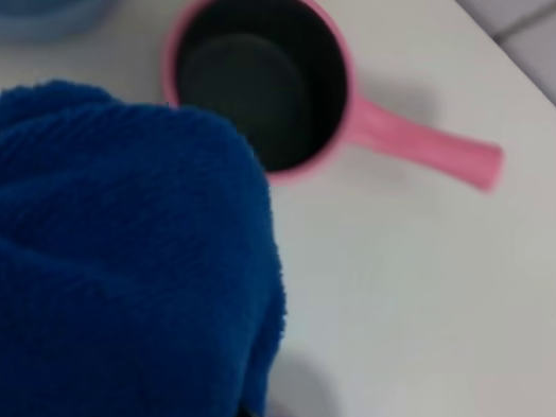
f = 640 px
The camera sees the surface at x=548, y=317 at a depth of 0.31 m.
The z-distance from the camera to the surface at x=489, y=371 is 0.31 m.
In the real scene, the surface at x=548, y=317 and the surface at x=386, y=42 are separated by 0.15 m, point to point.
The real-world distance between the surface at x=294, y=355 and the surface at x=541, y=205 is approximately 0.14 m.
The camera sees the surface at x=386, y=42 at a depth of 0.31 m.
